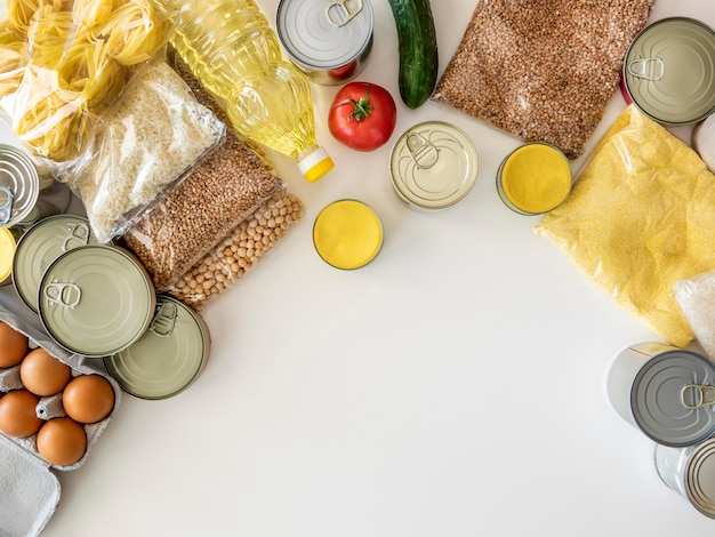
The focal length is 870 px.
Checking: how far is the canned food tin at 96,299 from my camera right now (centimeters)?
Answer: 77.7 centimeters.
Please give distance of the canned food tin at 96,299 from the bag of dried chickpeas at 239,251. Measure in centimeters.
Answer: 13.4 centimeters.
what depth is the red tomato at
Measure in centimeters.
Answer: 77.4 centimeters.
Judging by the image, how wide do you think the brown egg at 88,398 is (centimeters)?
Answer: 4.3 centimeters.
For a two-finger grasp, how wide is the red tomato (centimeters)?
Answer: 6.1 centimeters.
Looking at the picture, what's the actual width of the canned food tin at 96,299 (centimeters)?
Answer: 9.9 centimeters.
